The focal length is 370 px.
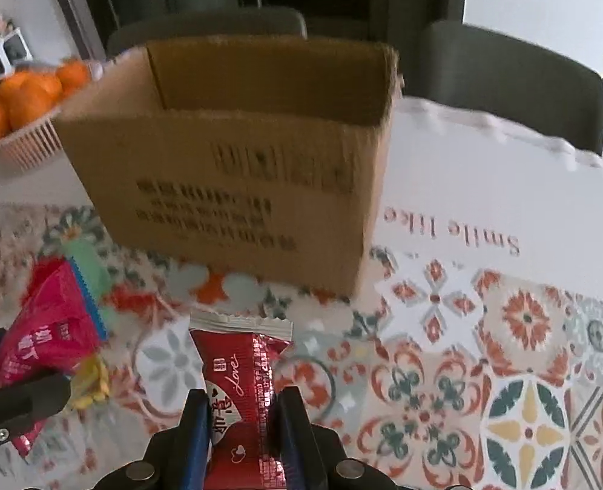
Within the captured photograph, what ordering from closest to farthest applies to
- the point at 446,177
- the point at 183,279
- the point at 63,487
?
the point at 63,487, the point at 183,279, the point at 446,177

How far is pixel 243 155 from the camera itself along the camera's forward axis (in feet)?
0.687

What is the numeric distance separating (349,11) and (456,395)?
1614mm

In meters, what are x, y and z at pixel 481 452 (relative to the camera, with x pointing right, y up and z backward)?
(0.135, -0.139, -0.215)

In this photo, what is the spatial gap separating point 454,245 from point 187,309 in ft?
0.820

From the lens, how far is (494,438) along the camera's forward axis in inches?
8.68

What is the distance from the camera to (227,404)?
0.103 m

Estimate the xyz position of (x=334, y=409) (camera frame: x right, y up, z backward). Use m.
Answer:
(0.025, -0.112, -0.240)

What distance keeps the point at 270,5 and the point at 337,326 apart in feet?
5.330

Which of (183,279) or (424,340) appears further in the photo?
(183,279)

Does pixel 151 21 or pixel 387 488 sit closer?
pixel 387 488

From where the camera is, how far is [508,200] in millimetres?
378

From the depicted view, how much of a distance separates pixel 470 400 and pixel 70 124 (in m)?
0.352

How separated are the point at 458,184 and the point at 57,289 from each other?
392 mm

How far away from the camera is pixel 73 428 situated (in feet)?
0.732

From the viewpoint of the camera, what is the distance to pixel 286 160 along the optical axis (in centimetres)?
20.4

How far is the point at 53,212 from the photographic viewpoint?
1.263 ft

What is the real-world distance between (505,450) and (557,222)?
10.62 inches

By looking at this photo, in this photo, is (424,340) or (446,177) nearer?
(424,340)

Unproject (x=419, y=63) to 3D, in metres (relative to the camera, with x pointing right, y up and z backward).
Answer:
(0.195, 0.290, -0.525)

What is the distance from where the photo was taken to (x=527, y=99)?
19.94 inches

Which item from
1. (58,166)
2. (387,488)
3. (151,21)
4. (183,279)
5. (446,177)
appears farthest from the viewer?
(151,21)

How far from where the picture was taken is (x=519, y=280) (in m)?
0.309
